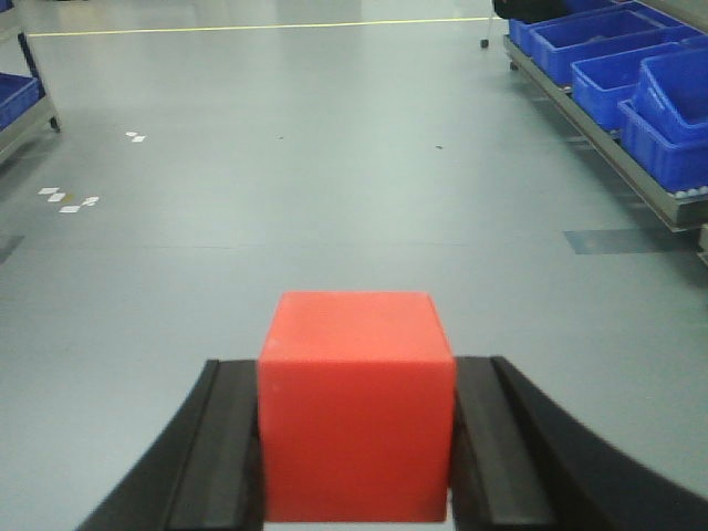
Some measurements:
1. How far is the spot at (649, 221) from me, looking through this camera?
I'd estimate 1.86 m.
2. So how far away from us is the spot at (357, 221) in this picture?
The camera is 1.92 m from the spot at (357, 221).
3. Is the spot at (607, 49) more remote from the camera than the spot at (455, 114)? (Y/N)
N
4. From the spot at (29, 177), how far is the spot at (455, 114)?
Best guess: 1.91 m.
5. Is the spot at (29, 177) less than 1 m away from where the picture was taken? (Y/N)
N
6. Find the depth of the spot at (205, 195).
Roughly 2.11 m.
7. Looking at this photo, what's the depth of the spot at (224, 169)?
Somewhere near 2.29 m.
8. What's the distance between the spot at (607, 49) and the spot at (224, 169)?
1.68 m or so.
